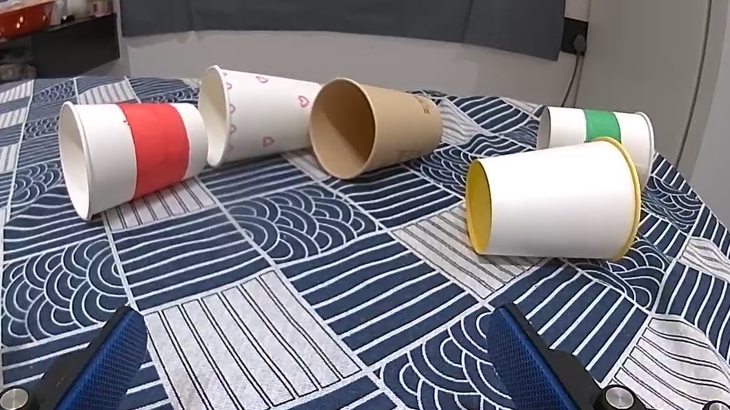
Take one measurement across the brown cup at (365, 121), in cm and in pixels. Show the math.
Physical span ≈ 9.8 cm
Edge pixels: (311, 138), (431, 101)
Span in pixels = √((431 - 311)² + (138 - 101)²) = 126 px
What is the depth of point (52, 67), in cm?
87.8
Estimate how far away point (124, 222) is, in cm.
25.0
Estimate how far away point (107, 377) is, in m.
0.09
